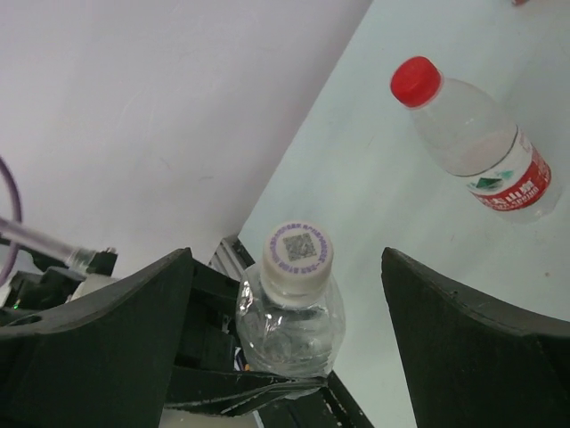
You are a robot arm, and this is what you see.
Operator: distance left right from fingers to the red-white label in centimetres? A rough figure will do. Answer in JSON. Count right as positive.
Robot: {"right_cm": 20}
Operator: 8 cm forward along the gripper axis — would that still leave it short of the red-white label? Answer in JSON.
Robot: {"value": true}
